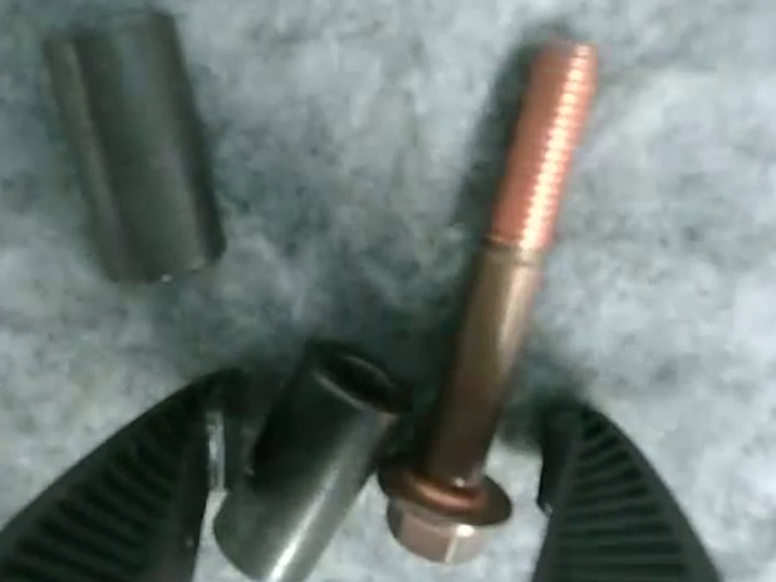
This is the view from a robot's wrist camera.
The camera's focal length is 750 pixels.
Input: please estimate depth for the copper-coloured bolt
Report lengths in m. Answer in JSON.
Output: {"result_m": 0.113}
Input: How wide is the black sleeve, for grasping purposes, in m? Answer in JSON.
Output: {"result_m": 0.018}
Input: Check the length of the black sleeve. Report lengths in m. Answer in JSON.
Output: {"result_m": 0.040}
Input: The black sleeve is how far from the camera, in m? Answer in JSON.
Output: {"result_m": 0.117}
